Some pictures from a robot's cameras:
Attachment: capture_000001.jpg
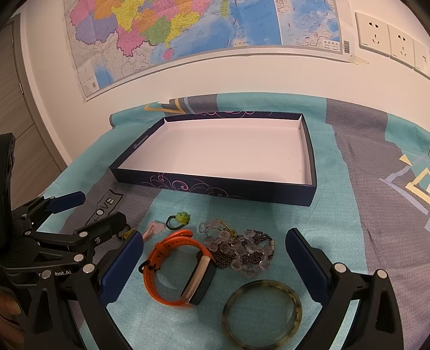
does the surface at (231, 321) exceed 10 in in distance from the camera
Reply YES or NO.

NO

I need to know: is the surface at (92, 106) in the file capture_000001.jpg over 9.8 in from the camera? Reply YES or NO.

YES

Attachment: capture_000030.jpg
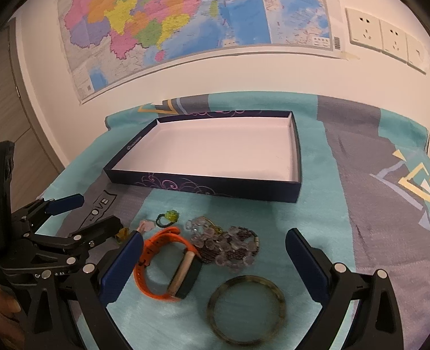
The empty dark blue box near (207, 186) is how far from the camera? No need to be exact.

8 in

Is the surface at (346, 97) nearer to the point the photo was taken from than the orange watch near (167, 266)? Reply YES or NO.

NO

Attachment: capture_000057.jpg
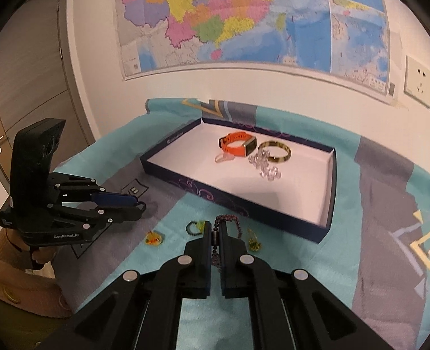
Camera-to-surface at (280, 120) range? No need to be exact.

15 in

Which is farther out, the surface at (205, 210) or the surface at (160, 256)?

the surface at (205, 210)

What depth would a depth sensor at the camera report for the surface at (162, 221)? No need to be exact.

8 in

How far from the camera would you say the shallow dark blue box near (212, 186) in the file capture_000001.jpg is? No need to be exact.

8 in

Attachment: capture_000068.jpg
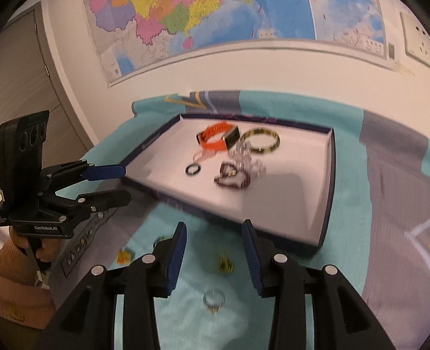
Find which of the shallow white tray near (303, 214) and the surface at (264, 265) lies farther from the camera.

the shallow white tray near (303, 214)

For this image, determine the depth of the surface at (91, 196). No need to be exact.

5 in

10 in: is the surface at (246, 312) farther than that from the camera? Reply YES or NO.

NO

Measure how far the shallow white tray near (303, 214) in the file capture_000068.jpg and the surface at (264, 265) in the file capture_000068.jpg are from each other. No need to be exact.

4 in

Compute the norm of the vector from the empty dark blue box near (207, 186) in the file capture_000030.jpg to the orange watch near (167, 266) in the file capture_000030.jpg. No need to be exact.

4 in

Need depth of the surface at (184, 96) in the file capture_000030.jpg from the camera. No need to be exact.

17 in

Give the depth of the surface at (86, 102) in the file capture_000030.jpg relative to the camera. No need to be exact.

22 in

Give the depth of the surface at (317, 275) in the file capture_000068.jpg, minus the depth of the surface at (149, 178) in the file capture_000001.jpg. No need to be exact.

-7 in

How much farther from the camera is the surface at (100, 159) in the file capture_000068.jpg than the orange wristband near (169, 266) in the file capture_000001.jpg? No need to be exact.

9 in

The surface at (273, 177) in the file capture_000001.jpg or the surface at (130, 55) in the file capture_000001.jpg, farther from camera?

the surface at (130, 55) in the file capture_000001.jpg

